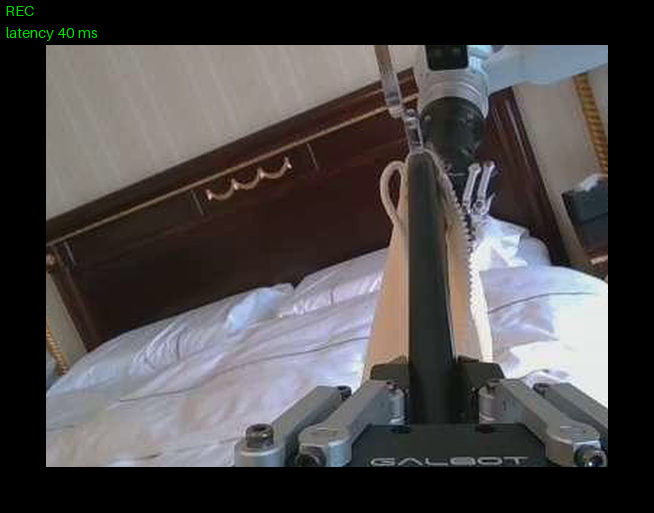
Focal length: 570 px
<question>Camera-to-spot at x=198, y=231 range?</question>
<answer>approx. 2.20 meters</answer>
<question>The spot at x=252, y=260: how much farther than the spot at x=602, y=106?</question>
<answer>approx. 0.49 meters</answer>
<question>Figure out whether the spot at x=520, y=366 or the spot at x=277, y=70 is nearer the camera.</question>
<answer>the spot at x=520, y=366</answer>
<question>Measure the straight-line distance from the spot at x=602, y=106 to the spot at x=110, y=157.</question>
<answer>approx. 1.79 meters</answer>
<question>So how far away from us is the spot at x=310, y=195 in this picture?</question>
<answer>approx. 2.03 meters</answer>
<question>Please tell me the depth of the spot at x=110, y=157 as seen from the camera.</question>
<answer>approx. 2.29 meters</answer>
